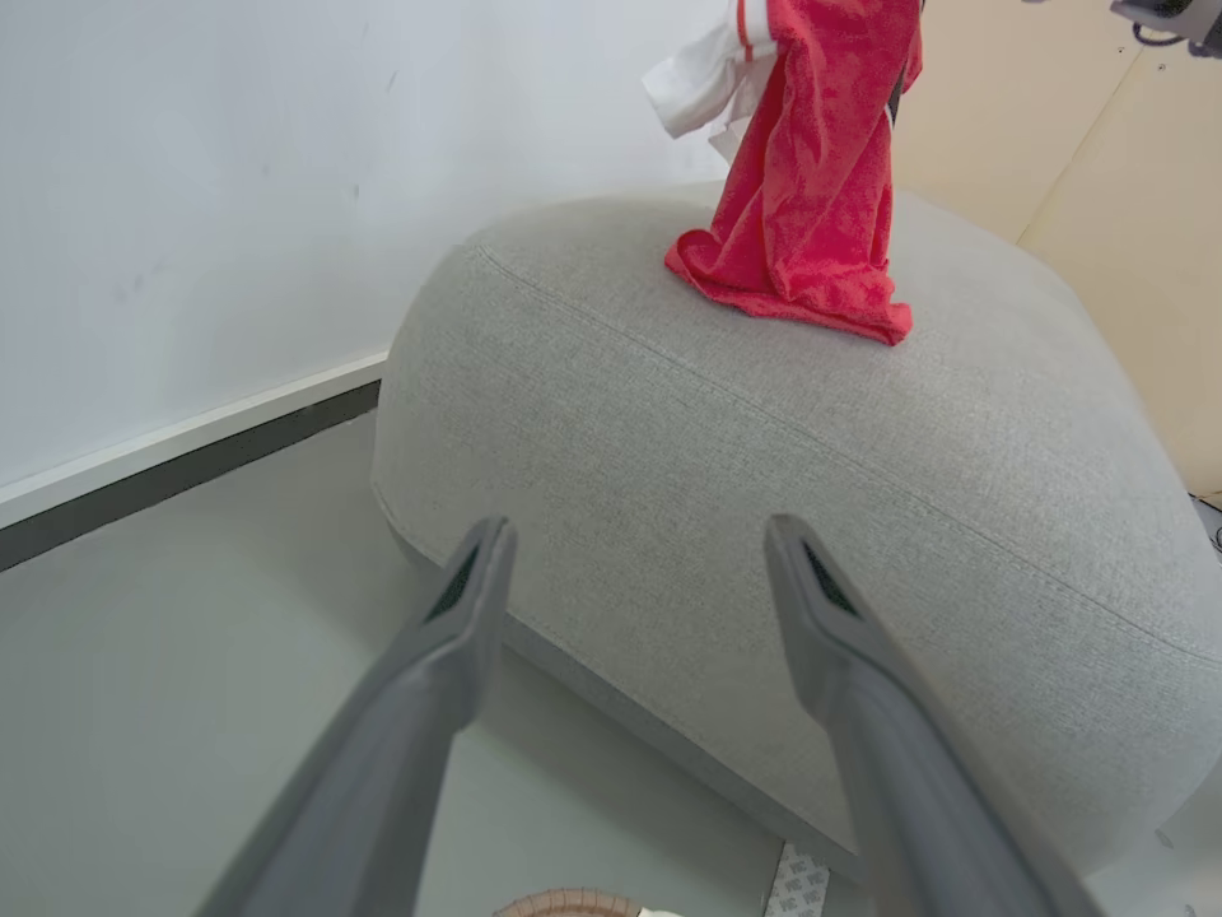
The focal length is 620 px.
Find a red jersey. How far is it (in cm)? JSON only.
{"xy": [814, 167], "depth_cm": 32.9}
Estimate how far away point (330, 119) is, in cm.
49.7
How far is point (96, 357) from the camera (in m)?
0.44
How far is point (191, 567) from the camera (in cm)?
51.2
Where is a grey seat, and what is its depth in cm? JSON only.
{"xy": [826, 508], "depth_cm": 32.7}
